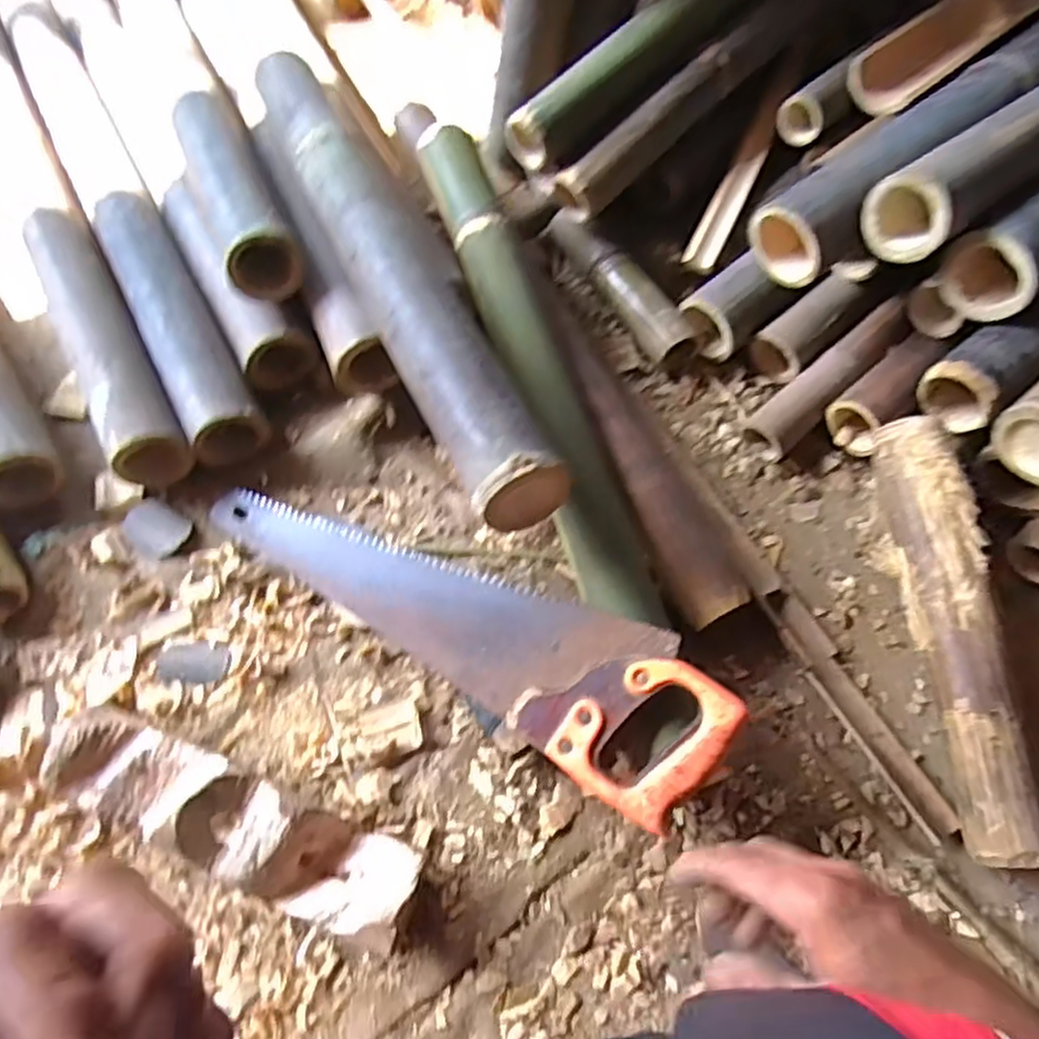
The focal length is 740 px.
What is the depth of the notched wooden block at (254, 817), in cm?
56.9
